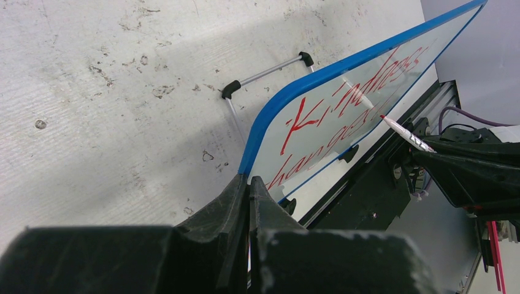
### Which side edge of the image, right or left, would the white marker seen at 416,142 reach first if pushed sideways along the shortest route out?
right

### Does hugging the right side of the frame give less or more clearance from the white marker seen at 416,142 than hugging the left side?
less

